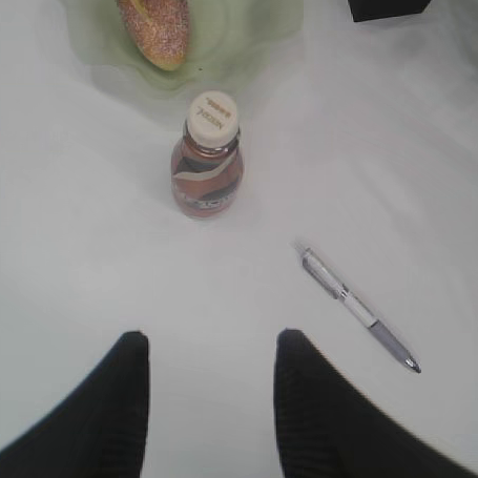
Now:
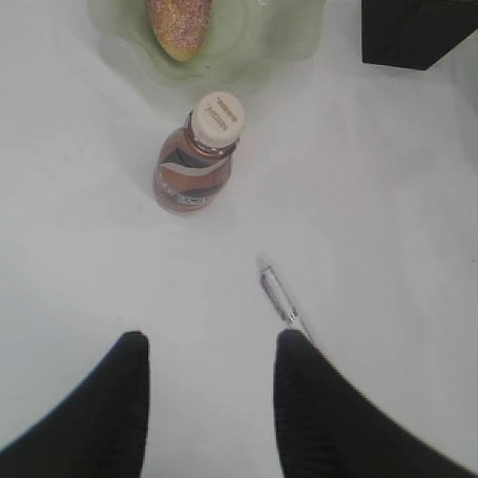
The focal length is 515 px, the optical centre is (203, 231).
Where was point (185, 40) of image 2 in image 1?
[170, 49]
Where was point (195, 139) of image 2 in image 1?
[197, 144]
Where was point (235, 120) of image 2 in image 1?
[229, 115]
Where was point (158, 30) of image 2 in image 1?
[142, 47]
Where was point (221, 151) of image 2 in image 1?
[225, 149]
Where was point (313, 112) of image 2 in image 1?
[316, 85]
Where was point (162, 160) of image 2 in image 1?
[174, 171]
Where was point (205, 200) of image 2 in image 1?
[225, 199]
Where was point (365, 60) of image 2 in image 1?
[356, 19]
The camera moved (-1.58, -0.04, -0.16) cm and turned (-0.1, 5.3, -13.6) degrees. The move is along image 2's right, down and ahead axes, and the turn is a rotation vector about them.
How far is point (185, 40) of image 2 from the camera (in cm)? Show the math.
Match in image 1: (170, 49)
Lens distortion: small
With the camera's turn undone = (170, 49) rotated by (0.1, -5.3, 13.6) degrees = (167, 39)
Shift in x = 167 - 185 = -18 px
Pixels from centre = 167 - 203 = -36 px
Depth = (focal length · move right - pixels from centre · move ahead) / shift = (515 · (-1.58) - (-36) · (-0.16)) / (-18) = (-813.7 - 5.76) / (-18) = -819.46 / (-18) = 45.5 cm
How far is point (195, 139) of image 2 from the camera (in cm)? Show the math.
Match in image 1: (197, 144)
Lens distortion: small
With the camera's turn undone = (197, 144) rotated by (0.1, -5.3, 13.6) degrees = (170, 138)
Shift in x = 170 - 195 = -25 px
Pixels from centre = 170 - 203 = -33 px
Depth = (focal length · move right - pixels from centre · move ahead) / shift = (515 · (-1.58) - (-33) · (-0.16)) / (-25) = (-813.7 - 5.28) / (-25) = -818.98 / (-25) = 32.8 cm
